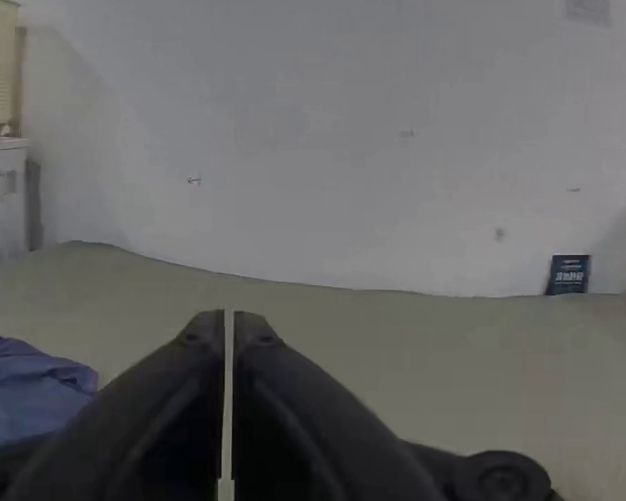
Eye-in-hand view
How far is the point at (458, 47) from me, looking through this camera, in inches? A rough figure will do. Estimated at 41 in.
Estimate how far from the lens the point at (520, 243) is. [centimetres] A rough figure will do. That's 122 cm.
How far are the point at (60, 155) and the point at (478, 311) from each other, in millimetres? My estimate is 1442 mm.
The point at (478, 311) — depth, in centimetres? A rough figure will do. Looks like 110 cm.
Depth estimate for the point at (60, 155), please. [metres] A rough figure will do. About 1.16 m from the camera.
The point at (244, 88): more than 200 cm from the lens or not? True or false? False.
